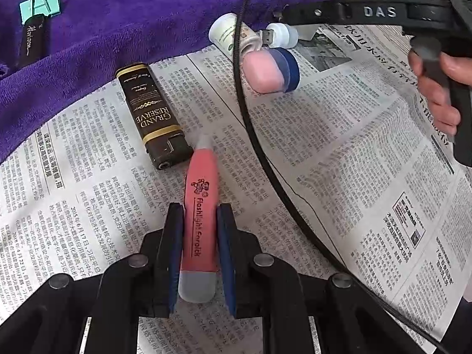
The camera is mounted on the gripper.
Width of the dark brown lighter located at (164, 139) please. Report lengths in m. Something like 0.023 meters.
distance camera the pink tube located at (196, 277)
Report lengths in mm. About 101 millimeters.
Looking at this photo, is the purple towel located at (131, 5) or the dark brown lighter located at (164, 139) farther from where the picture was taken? The purple towel is farther.
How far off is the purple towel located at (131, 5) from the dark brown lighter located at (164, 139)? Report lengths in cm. That's roughly 15.7 centimeters.
